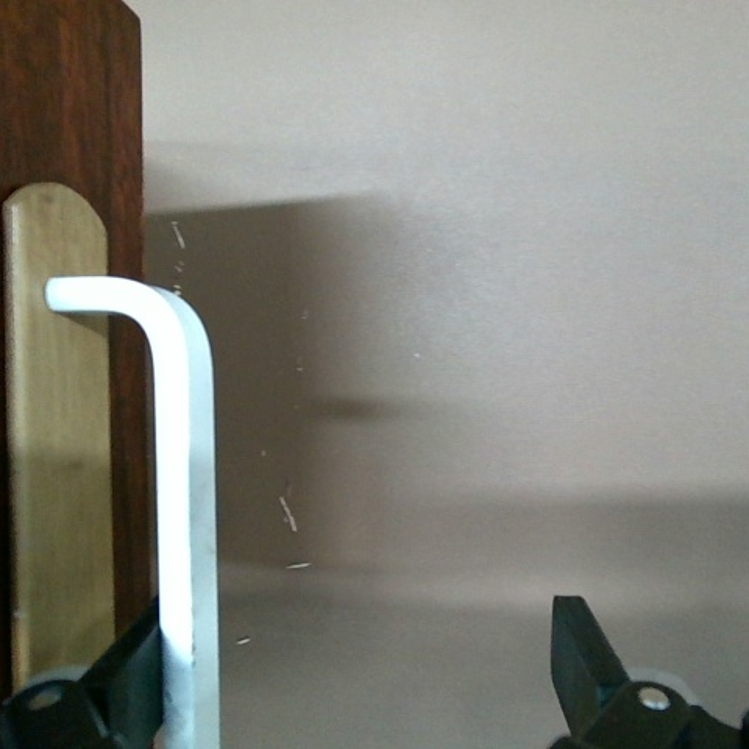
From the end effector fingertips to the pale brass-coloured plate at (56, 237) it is 4.8 in.
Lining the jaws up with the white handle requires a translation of 1.6 in to the left and 3.0 in up.
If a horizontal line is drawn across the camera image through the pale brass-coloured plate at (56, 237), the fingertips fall below it.
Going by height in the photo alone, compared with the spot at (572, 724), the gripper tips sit higher.
